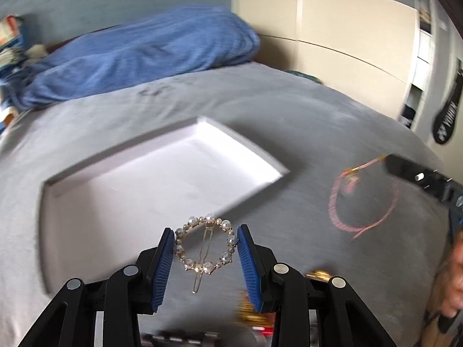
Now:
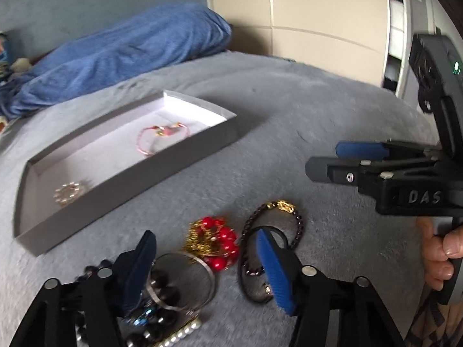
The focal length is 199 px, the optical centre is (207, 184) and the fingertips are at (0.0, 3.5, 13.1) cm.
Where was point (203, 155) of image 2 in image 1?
[250, 211]
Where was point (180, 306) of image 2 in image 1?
out of view
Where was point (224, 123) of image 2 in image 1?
[276, 182]
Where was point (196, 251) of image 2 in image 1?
[248, 321]
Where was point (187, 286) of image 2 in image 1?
out of view
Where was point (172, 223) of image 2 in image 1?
[223, 290]
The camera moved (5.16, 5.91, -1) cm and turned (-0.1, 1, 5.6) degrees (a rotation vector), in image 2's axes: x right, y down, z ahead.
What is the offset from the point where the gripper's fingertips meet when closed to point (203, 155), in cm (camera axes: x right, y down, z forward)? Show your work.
Same point in image 1: (250, 211)
Lens distortion: small
Without the rotation = (250, 211) rotated by (0.1, -1, -5.6) degrees = (249, 206)
Disparity in y = 206 - 155 = 51 px
Pixels from centre = 206 - 184 = 22 px
Depth = (focal length · move down - pixels from centre · move ahead) / disparity = (199 · 5.91 - 22 · (-1)) / 51 = (1176.09 - (-22)) / 51 = 1198.09 / 51 = 23.5 cm
Right of the camera = (x - centre x) · depth / focal length = (203 - 207) · 23.5 / 199 = -0.5 cm
Down from the camera = (y - centre y) · depth / focal length = (155 - 184) · 23.5 / 199 = -3.4 cm
Offset = (right, down, depth) - fingertips = (-0.5, -3.4, 23.5) - (0.0, 3.5, 13.1) = (-0.5, -6.9, 10.4) cm
Between the fingers? no
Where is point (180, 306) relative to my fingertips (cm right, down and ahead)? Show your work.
Same point in image 1: out of view, so can't triangulate
Estimated depth ≈ 11.7 cm
Right of the camera ≈ -1.8 cm
Down from the camera ≈ 8.4 cm
Offset = (right, down, depth) - fingertips = (-1.8, 8.4, 11.7) - (0.0, 3.5, 13.1) = (-1.8, 4.9, -1.4) cm
Between the fingers? no
